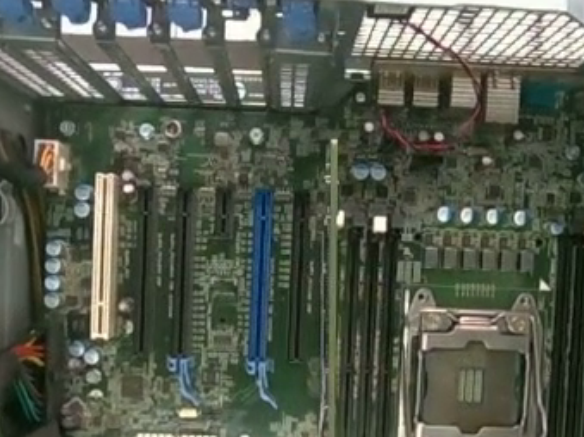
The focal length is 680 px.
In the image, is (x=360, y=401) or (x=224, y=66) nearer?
(x=224, y=66)

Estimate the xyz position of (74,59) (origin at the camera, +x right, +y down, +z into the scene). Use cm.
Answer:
(-9.0, -6.6, 29.0)

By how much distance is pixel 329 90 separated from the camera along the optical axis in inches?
14.31

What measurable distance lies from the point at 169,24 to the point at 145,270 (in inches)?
5.53

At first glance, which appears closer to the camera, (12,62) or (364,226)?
(12,62)

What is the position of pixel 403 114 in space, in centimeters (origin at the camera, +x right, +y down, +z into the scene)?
(6.0, -5.5, 37.0)

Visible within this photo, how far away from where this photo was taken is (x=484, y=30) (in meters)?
0.288

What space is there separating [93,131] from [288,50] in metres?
0.150

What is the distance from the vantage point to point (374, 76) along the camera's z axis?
0.360 m

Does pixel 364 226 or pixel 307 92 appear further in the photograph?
pixel 364 226

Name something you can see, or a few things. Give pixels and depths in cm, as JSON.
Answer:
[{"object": "ram", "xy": [329, 319], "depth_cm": 35.9}, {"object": "motherboard", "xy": [226, 379], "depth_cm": 36.1}, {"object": "CPU socket", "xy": [472, 387], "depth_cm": 36.0}]

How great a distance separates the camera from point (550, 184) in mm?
370

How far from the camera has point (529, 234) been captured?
368 mm

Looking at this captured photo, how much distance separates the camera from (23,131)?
35.4 centimetres

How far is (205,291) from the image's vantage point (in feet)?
1.196

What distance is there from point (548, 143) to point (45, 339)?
0.285 m

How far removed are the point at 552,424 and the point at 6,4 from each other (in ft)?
1.073

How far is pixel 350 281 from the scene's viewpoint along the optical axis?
14.31 inches
